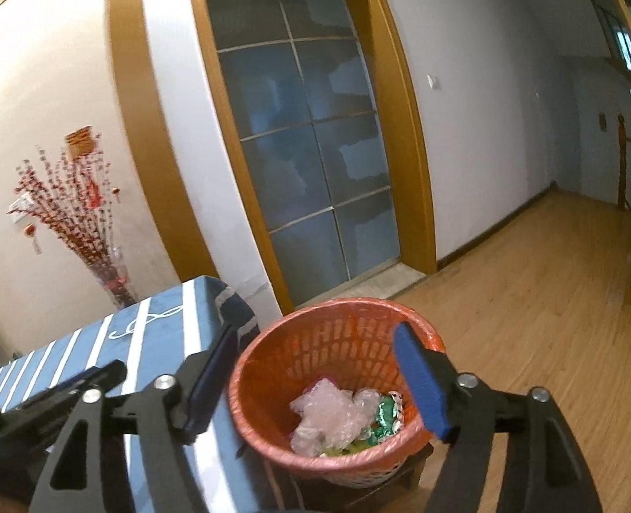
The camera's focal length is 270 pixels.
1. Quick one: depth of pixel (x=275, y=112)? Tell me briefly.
About 1270mm from the camera.
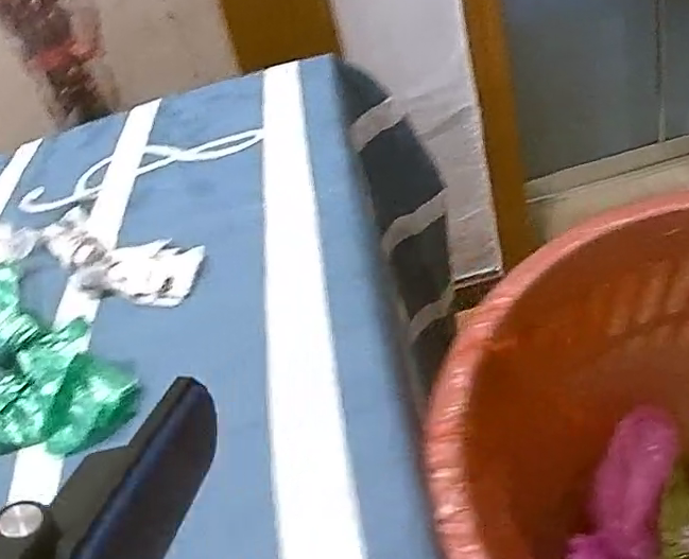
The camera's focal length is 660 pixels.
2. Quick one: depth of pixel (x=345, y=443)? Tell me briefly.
About 243mm from the camera.
